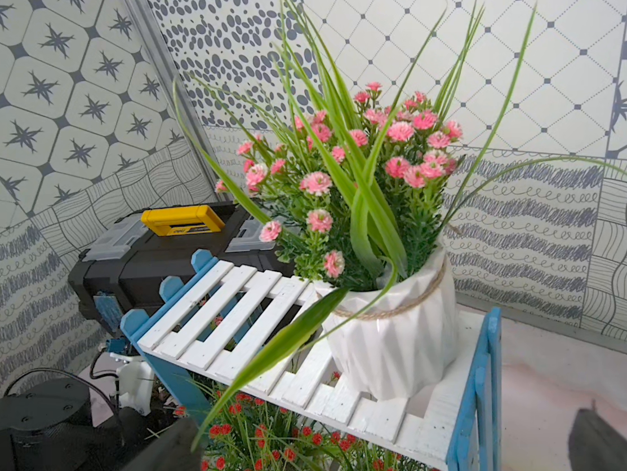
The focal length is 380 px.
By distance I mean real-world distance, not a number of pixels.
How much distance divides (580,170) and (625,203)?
64 mm

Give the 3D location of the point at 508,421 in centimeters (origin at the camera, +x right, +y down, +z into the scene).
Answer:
(25.2, 22.2, 45.9)

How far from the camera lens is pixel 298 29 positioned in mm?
583

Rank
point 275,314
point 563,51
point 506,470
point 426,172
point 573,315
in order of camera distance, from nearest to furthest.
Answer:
1. point 426,172
2. point 275,314
3. point 563,51
4. point 506,470
5. point 573,315

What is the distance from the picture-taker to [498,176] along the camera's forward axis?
483 mm

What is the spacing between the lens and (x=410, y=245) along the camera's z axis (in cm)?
17.4

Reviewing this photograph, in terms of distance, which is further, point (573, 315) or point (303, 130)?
point (573, 315)

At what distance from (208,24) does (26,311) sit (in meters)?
0.562

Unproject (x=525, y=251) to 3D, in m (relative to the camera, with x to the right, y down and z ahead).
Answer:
(0.318, 0.023, 0.522)

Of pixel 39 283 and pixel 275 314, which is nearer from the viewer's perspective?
pixel 275 314

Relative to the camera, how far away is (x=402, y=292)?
193mm

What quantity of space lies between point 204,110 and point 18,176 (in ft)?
1.077

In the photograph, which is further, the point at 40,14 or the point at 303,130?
the point at 40,14

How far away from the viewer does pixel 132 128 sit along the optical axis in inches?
32.71

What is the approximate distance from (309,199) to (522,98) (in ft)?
1.250

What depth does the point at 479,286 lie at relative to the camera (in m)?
0.619

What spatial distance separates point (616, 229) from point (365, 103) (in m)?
0.416

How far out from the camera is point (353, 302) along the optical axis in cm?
19.8

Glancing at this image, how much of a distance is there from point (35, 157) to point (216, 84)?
317 mm

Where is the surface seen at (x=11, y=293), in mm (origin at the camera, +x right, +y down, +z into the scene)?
(-491, 88, 737)

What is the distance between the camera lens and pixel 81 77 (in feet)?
2.461

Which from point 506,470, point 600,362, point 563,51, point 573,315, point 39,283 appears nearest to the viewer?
point 563,51

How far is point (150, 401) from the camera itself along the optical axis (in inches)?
18.66
